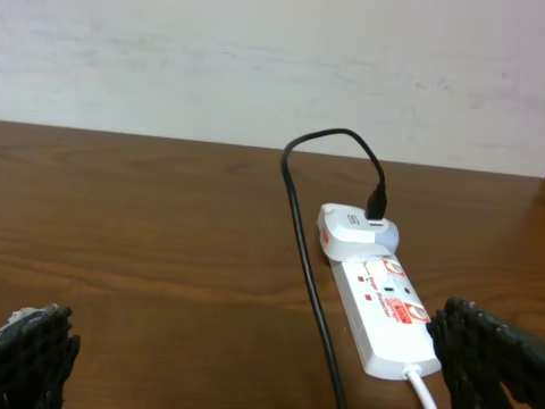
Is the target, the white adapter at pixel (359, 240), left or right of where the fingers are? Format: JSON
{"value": "right"}
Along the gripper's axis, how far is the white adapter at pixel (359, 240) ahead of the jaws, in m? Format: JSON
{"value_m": 0.228}
